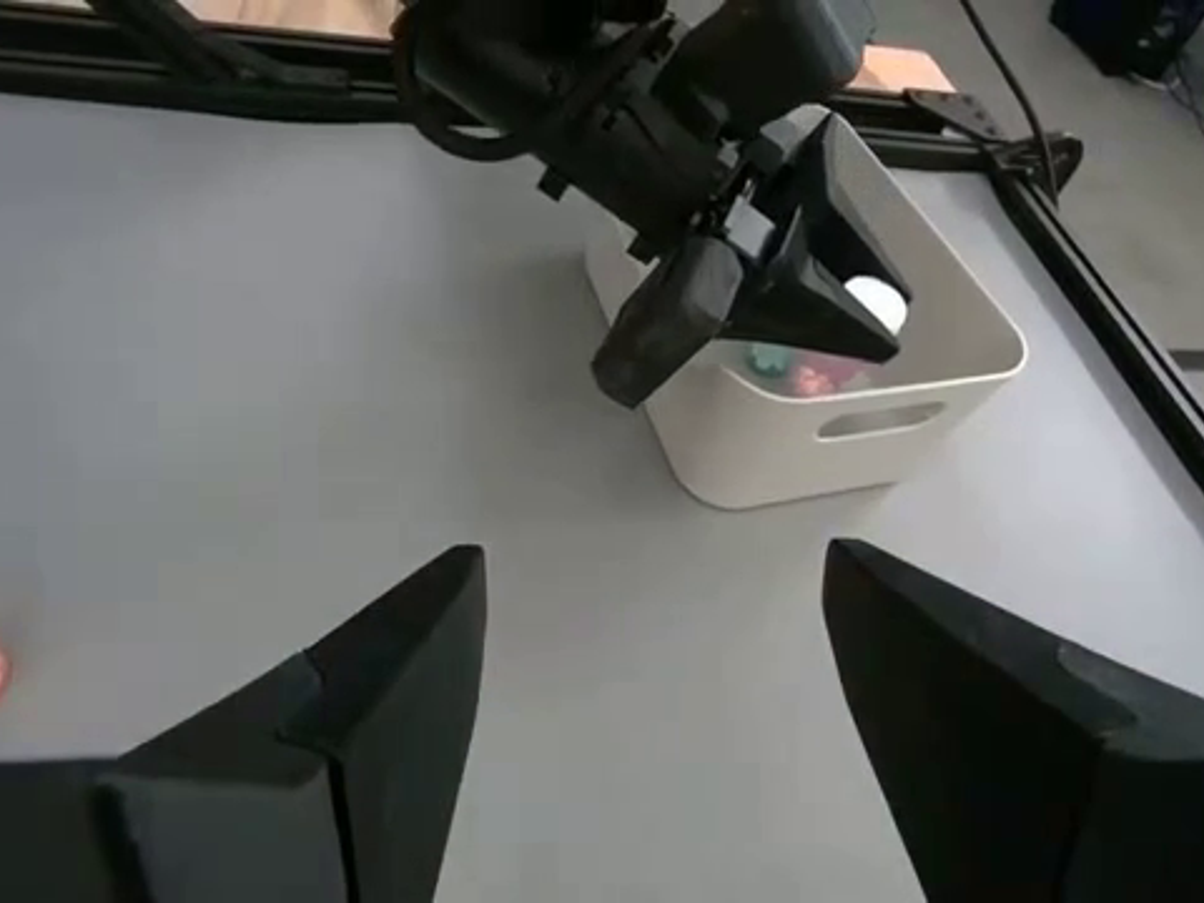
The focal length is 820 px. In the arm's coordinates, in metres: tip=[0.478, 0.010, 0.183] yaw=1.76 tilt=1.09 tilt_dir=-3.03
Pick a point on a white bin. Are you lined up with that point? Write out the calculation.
White bin: pixel (763, 450)
Where the gripper would land if lowered straight down: (536, 901)
Error right in the image ≈ 0.076 m
Error up in the image ≈ 0.146 m
Image right, in the arm's axes = (cos(yaw), sin(yaw)) = (cos(1.76), sin(1.76)) = (-0.188, 0.982)
Image up, in the arm's axes = (-sin(yaw), cos(yaw)) = (-0.982, -0.188)
Move = error right * image right + error up * image up = 0.076 * (-0.188, 0.982) + 0.146 * (-0.982, -0.188) = (-0.158, 0.047) m
Goal = tip + move = (0.478, 0.010) + (-0.158, 0.047) = (0.320, 0.057) m
Length of the move = sqrt((-0.158)^2 + 0.047^2) = 0.165 m
Lined up (within 0.02 m)? 0.165 >= 0.02, so no
